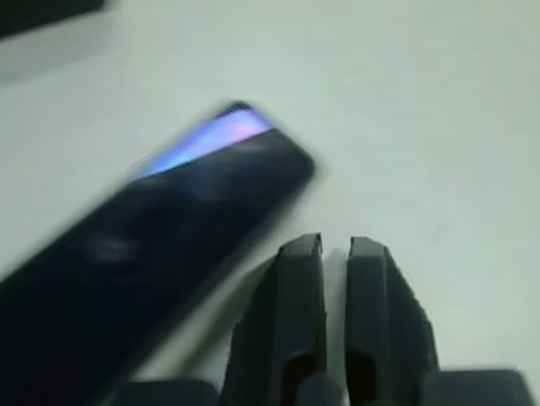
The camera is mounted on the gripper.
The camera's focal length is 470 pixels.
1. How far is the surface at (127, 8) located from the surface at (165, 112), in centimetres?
3.3 centimetres
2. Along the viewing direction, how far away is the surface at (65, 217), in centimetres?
10.5 centimetres
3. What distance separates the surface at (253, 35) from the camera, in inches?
5.6 inches
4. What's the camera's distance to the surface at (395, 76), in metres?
0.146 metres
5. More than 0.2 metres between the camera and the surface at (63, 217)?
No
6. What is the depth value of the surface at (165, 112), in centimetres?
12.3 centimetres
